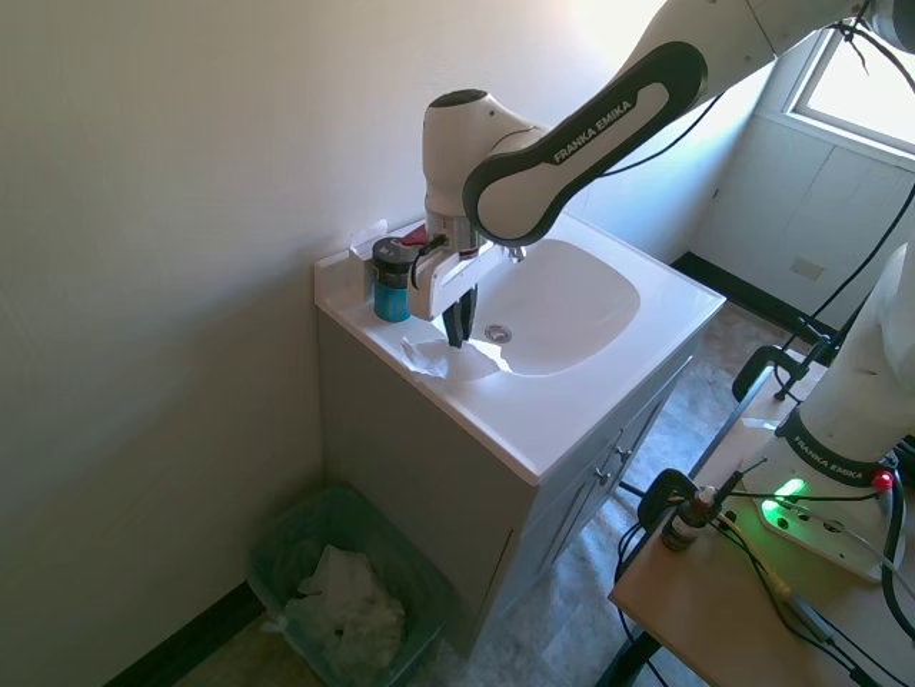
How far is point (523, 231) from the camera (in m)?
0.585
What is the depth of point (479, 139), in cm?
64.3
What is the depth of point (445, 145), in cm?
64.3
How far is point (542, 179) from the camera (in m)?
0.557
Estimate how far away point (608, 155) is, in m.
0.536
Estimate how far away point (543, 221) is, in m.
0.579
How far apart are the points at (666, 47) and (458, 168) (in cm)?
24.8
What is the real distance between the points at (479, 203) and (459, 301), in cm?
22.7
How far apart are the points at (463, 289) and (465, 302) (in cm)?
5.0
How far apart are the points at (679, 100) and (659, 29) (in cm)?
6.8
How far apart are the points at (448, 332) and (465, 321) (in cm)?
3.2
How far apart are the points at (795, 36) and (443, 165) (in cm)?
35.5
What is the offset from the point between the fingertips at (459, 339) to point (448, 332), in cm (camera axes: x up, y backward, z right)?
1.0, 2.3, -1.7
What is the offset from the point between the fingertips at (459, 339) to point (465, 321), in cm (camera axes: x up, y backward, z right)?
2.7, 1.4, 0.8
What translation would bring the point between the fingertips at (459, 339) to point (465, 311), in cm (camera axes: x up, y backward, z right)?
4.2, 2.4, 0.8
